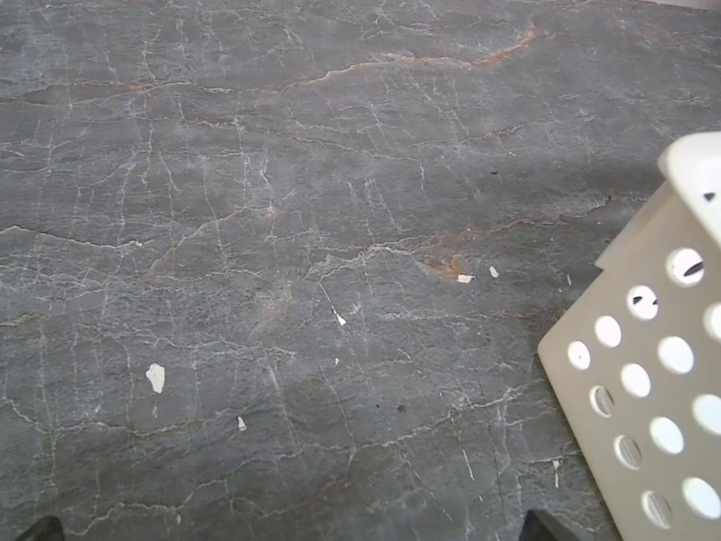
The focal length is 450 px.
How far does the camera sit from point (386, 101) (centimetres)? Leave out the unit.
26.8
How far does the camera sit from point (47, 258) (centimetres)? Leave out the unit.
16.6
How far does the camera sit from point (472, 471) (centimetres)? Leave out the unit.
15.4
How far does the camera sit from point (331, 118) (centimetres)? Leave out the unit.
25.1
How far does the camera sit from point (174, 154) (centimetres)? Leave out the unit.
21.3
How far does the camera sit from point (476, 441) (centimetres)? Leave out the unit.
16.1
